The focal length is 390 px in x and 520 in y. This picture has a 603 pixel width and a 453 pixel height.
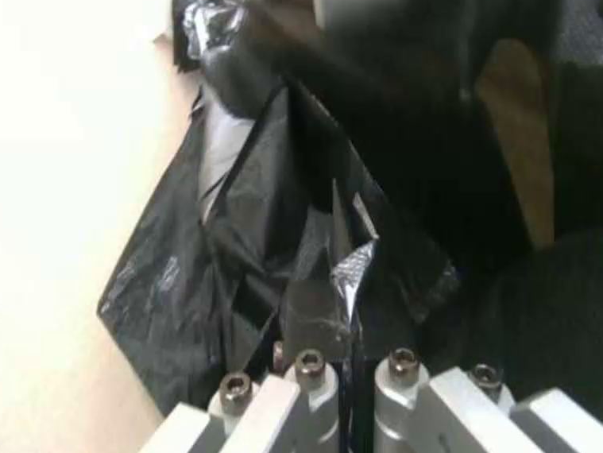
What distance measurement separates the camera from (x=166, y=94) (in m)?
0.258

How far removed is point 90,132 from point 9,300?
0.084m

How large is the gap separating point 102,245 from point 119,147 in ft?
0.160

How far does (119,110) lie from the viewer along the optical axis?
0.825ft

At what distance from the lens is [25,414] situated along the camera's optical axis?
0.208m

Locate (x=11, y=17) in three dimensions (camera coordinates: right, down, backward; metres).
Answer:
(-0.179, -0.097, -0.243)

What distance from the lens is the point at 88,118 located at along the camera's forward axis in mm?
243

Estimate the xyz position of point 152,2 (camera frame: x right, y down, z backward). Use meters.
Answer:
(-0.096, -0.108, -0.255)

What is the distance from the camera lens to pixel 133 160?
25.1cm

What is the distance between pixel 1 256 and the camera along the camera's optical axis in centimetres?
21.4

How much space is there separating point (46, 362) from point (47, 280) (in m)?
0.034

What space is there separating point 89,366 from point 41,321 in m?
0.032

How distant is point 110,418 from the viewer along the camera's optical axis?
8.80 inches

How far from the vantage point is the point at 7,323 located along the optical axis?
0.689 ft

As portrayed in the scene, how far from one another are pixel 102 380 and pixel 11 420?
0.045 metres

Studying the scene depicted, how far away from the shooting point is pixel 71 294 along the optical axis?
22.1cm

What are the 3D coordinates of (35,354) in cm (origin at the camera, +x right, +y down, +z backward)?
(-14.5, 5.3, -21.2)

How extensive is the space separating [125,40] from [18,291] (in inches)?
5.24
